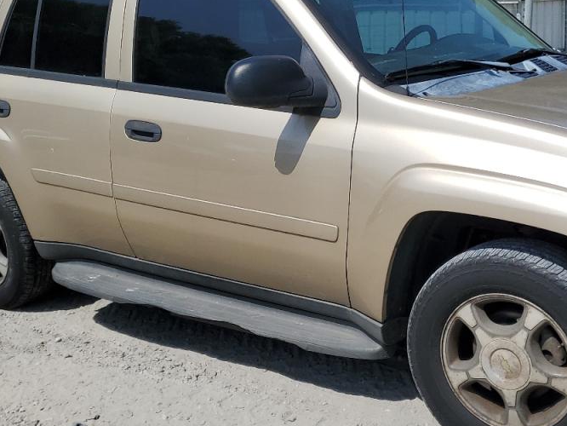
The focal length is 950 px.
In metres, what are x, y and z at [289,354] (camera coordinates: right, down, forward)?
(0.03, 0.67, 4.53)

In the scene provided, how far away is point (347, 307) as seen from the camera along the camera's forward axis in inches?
148

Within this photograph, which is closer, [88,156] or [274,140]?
[274,140]

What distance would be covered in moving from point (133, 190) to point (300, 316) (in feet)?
3.19

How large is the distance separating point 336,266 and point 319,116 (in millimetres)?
582

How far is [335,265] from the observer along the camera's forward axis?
12.1ft

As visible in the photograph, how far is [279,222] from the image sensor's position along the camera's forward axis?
3781mm

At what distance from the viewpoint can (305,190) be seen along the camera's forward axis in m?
3.67

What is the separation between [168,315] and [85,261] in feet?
2.00

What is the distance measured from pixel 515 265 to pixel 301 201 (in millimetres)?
918

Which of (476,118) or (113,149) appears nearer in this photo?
(476,118)

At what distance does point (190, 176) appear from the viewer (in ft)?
13.2

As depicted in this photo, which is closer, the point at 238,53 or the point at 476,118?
the point at 476,118

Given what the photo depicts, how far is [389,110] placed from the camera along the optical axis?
3.48 m

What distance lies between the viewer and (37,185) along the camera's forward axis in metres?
4.72

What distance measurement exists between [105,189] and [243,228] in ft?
2.72

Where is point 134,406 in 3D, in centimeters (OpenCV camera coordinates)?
(-63, 82, 410)

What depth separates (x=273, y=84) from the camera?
3457mm

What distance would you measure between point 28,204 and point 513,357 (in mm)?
2640

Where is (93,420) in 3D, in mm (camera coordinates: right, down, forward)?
(-781, 856, 4003)

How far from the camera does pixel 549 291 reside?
3082 mm
